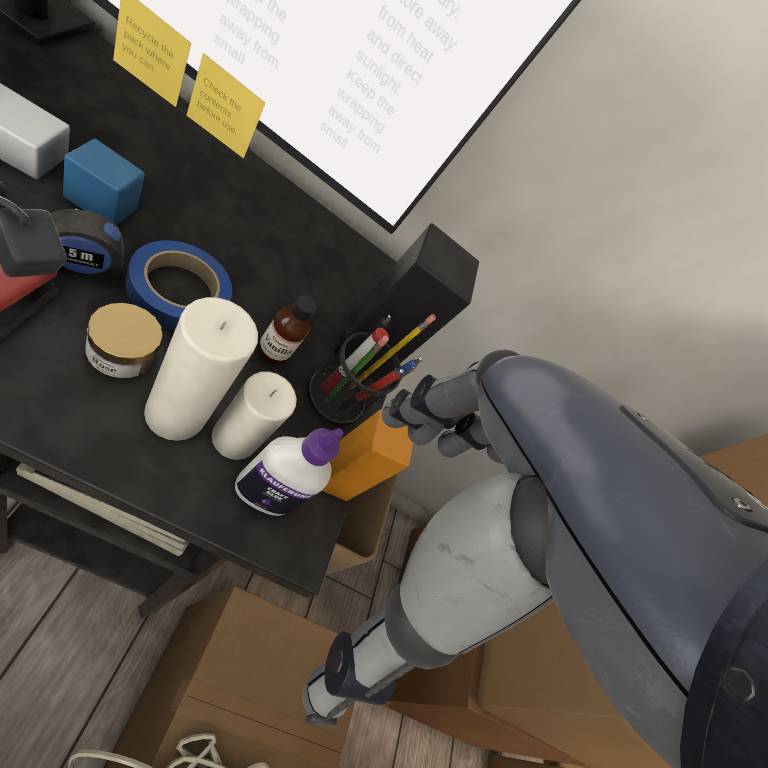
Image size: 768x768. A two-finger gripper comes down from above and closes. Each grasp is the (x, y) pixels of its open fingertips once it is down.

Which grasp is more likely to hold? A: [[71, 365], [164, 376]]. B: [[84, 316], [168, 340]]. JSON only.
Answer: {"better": "B", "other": "slips"}

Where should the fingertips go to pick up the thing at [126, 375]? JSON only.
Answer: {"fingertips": [[78, 340], [163, 352]]}

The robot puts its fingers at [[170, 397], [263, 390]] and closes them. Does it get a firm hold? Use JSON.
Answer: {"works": false, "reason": "slips"}

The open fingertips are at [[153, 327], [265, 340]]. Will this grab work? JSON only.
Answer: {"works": true}

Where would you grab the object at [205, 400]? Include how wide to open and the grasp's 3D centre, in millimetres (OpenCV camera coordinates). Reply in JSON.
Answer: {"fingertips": [[163, 317], [260, 364]], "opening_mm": 81, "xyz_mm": [-138, -34, 364]}

